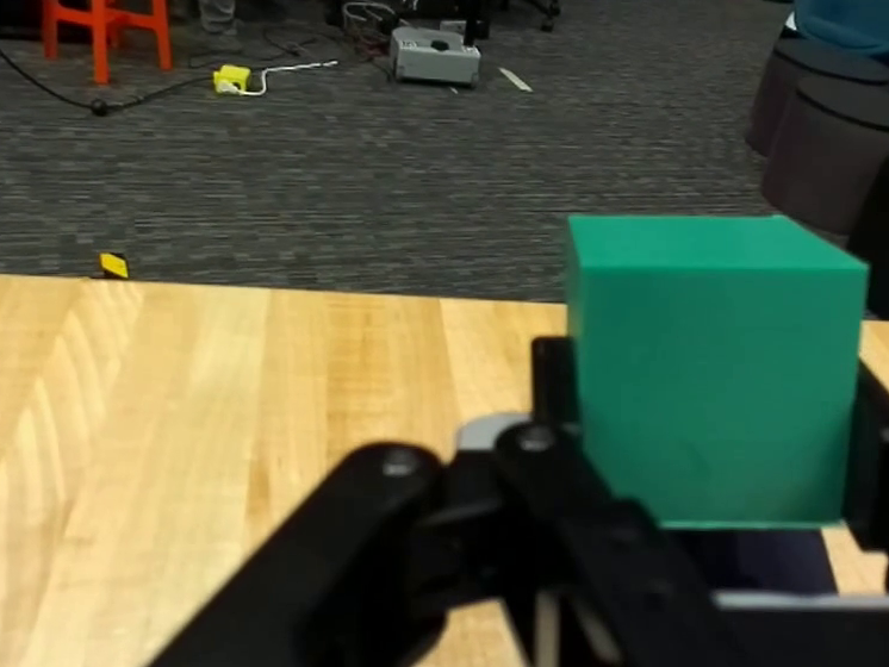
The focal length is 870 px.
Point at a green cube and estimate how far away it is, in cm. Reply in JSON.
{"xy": [712, 299], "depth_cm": 13.6}
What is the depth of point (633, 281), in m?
0.135
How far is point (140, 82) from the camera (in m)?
2.698
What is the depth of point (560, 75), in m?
3.550
